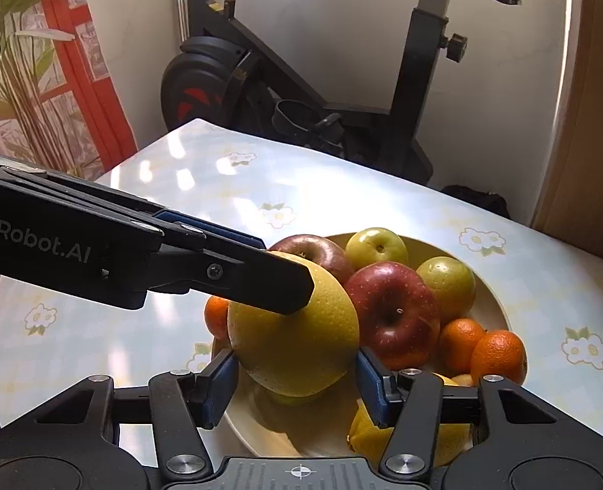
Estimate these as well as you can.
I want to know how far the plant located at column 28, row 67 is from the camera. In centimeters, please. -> Somewhere near 55.7 cm.
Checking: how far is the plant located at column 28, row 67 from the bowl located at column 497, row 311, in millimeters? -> My estimate is 879 mm.
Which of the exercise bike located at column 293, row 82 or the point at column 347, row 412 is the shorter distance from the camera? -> The nearer one is the point at column 347, row 412.
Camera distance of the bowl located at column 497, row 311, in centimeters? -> Roughly 22.9 cm from the viewpoint.
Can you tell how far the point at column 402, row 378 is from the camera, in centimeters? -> 9.9 cm from the camera.
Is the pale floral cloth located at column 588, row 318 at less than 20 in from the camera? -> yes
